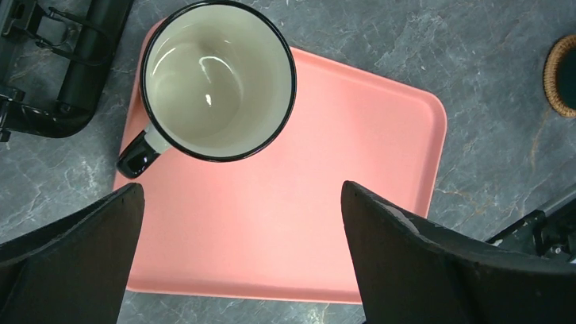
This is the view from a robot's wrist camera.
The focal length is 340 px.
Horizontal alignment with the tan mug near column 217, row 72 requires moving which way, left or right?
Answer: left
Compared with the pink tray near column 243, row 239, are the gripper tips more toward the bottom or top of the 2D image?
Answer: top
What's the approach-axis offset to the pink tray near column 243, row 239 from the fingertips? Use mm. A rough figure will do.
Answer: 50
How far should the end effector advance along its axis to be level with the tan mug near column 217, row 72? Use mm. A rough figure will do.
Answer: 143
